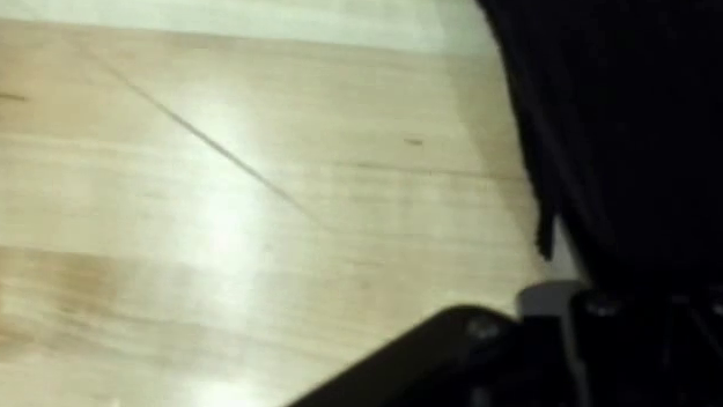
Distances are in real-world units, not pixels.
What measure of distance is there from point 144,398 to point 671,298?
127 mm

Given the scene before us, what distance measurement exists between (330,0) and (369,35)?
12 millimetres

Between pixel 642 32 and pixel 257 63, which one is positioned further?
pixel 257 63

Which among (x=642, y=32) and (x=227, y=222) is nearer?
(x=642, y=32)

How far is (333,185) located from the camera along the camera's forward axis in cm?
19.8

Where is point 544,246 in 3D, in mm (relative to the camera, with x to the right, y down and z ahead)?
(41, 10, 187)

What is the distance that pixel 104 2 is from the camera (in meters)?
0.208

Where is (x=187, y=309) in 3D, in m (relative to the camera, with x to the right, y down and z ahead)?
(-0.039, 0.024, 0.204)

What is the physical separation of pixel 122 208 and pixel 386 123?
2.56 inches

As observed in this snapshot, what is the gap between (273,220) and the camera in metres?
0.200

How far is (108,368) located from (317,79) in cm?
8.3

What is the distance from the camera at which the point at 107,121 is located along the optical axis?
207 millimetres

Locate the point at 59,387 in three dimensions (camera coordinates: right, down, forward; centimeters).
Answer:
(-6.9, 4.3, 20.9)

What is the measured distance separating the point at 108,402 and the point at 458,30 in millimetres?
118

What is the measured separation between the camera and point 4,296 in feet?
0.694

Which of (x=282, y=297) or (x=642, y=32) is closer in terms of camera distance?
(x=642, y=32)

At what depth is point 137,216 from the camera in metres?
0.206

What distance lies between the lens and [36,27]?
21.0 cm

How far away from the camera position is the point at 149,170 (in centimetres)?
20.5

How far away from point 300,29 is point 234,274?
5.9 centimetres

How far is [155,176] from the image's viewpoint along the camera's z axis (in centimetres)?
20.5
